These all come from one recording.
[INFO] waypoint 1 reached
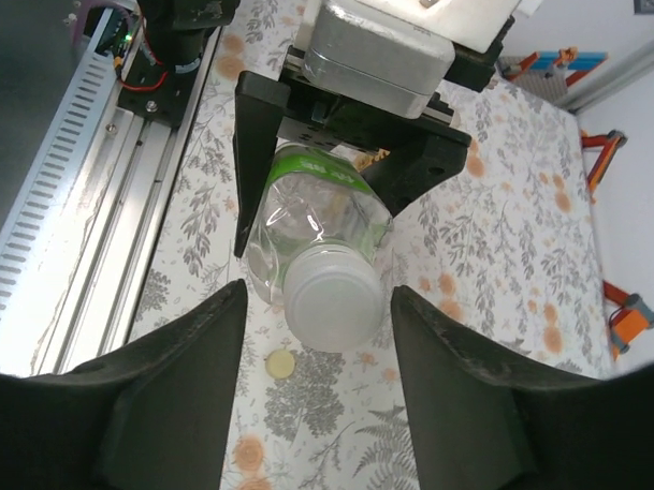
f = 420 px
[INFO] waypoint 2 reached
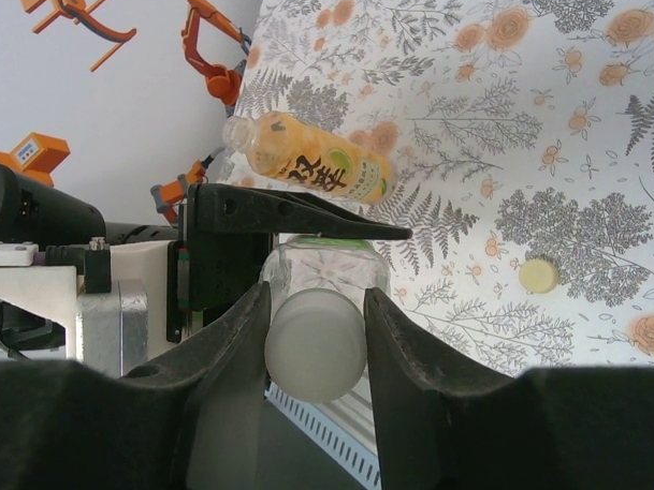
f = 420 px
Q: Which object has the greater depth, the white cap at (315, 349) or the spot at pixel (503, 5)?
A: the spot at pixel (503, 5)
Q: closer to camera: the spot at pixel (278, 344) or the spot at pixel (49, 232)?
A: the spot at pixel (278, 344)
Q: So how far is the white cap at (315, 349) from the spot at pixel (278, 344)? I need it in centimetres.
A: 1.1 cm
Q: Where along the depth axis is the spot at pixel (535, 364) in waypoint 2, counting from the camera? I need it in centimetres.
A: 36.7 cm
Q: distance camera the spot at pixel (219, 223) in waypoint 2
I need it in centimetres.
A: 19.2 cm
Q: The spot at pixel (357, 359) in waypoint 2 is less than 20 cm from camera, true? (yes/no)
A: yes
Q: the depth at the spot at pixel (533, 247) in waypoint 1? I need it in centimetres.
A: 68.5 cm
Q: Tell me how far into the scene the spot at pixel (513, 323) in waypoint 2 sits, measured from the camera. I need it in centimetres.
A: 38.4 cm
